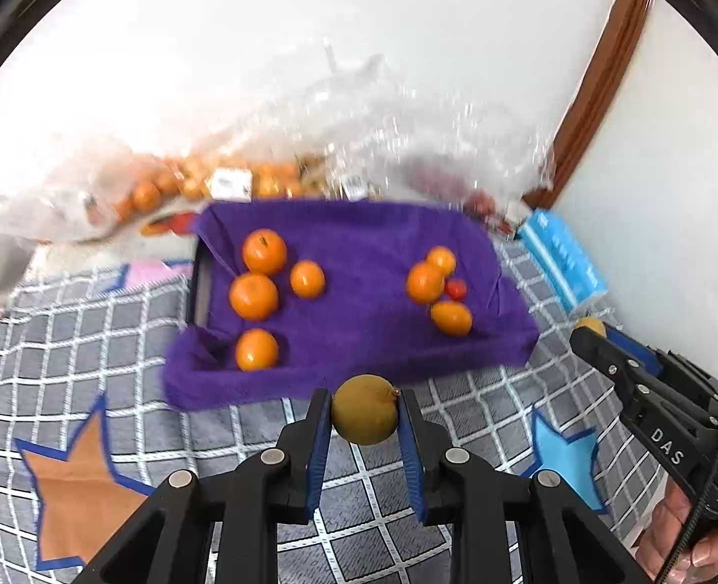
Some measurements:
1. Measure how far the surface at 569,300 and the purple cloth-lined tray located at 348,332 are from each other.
roughly 0.321 m
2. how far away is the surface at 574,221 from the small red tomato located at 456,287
It's about 0.481 m.
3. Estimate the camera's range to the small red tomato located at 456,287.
It's roughly 0.315 m from the lens.
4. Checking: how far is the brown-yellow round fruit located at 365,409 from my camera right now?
That's 0.108 m.
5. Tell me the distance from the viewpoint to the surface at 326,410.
Depth: 0.104 m.
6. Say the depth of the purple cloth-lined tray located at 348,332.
0.271 m from the camera.
